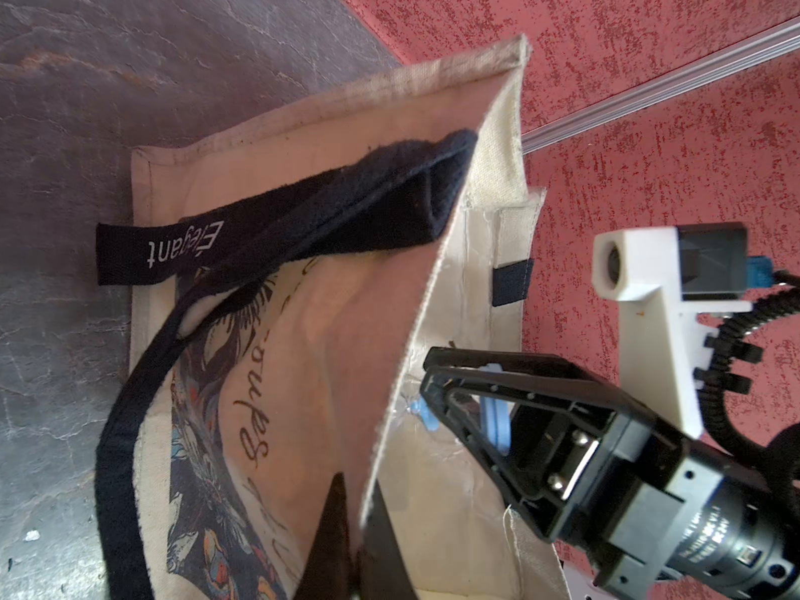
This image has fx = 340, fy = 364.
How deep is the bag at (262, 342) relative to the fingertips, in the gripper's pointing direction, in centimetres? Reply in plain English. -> To be level with the bag at (262, 342), the gripper must still advance 4.9 centimetres.
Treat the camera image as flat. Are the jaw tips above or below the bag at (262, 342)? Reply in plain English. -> In the camera image, the jaw tips are below the bag at (262, 342).
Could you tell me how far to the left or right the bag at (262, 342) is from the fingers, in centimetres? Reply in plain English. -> The arm's lateral step to align the jaws with the bag at (262, 342) is 3.6 centimetres to the left.
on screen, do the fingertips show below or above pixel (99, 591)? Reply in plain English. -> In the frame, the fingertips are above pixel (99, 591).
